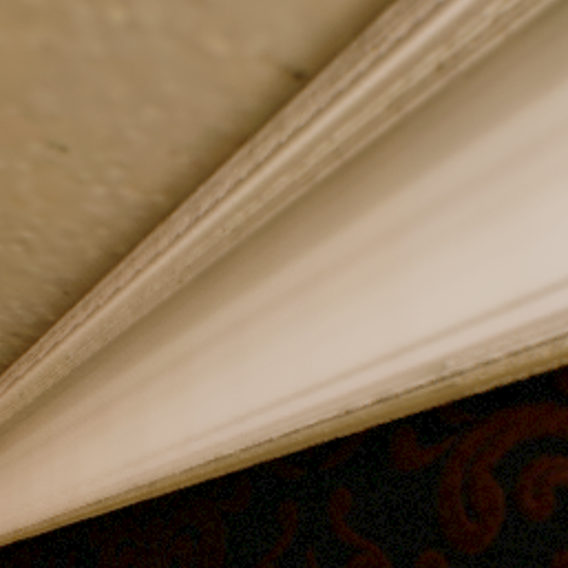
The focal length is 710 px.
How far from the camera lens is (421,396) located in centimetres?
50

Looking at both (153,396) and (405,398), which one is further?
(153,396)

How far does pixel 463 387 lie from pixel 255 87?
0.26 m

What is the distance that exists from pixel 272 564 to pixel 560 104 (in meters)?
0.39

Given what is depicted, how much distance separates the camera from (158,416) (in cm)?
73

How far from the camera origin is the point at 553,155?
45 cm

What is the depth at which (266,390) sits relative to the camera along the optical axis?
0.61 meters

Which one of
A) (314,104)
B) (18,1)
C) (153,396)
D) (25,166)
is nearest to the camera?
(18,1)

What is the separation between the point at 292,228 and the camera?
0.58 meters

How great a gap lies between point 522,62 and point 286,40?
0.15 m

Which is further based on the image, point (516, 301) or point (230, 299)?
point (230, 299)

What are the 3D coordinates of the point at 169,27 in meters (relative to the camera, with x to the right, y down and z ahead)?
(-0.08, -0.17, 0.50)

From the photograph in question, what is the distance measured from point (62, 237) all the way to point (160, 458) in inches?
9.8

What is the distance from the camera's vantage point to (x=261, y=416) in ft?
1.97

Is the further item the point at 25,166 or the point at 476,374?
the point at 25,166

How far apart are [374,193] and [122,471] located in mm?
441

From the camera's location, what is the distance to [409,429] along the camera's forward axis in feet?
1.73

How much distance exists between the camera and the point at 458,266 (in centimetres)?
48

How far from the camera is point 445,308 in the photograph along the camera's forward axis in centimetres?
48

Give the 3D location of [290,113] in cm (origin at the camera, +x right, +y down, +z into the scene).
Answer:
(0, -12, 56)

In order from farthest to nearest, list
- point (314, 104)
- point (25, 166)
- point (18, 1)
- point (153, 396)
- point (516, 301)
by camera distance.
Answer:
point (153, 396), point (25, 166), point (314, 104), point (18, 1), point (516, 301)

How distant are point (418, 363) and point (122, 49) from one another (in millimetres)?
295

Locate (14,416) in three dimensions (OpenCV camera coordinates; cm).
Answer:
(-41, 20, 100)
